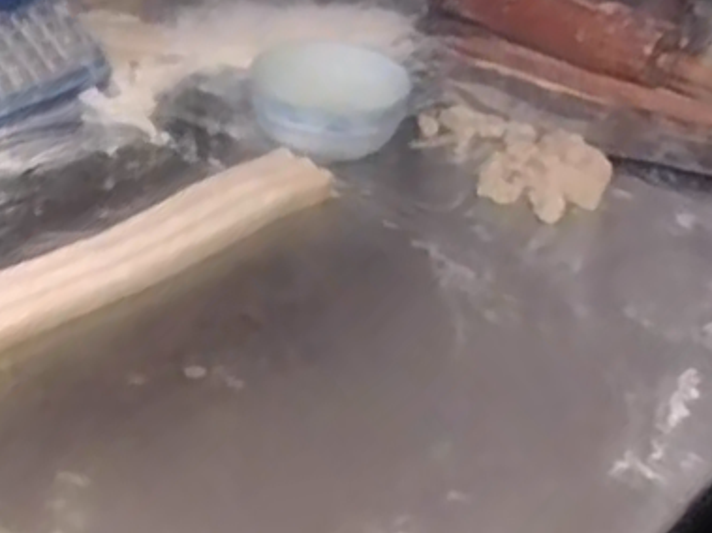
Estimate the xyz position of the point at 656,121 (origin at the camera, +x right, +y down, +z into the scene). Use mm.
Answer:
(318, -155, 1209)

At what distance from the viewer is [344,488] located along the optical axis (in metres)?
0.706

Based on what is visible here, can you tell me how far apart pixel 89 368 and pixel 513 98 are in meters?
0.636

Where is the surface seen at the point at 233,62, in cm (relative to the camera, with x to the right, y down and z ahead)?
(-13.0, -21.7, 117.6)

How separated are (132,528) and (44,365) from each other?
0.149 metres

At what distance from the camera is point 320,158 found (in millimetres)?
999

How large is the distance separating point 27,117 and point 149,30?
0.247 metres

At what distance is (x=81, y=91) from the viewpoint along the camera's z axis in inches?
42.77

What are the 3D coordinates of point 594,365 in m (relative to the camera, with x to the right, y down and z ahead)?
(0.176, 0.073, 0.849)

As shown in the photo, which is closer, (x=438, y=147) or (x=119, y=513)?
(x=119, y=513)

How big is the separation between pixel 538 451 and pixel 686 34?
2.261 ft

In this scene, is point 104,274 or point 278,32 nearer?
point 104,274

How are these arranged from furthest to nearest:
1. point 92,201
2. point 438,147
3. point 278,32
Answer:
1. point 278,32
2. point 438,147
3. point 92,201

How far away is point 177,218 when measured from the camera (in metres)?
0.882

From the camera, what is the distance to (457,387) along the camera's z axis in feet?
2.670

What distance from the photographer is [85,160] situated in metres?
1.009

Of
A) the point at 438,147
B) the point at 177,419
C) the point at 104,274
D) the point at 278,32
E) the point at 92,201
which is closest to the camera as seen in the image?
the point at 177,419

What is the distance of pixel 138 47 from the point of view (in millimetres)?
1192

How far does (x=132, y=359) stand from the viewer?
76.7 centimetres

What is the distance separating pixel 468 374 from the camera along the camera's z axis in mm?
829

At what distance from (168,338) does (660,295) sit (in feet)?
1.315

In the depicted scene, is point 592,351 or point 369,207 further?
point 369,207

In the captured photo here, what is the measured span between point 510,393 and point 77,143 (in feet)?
1.565
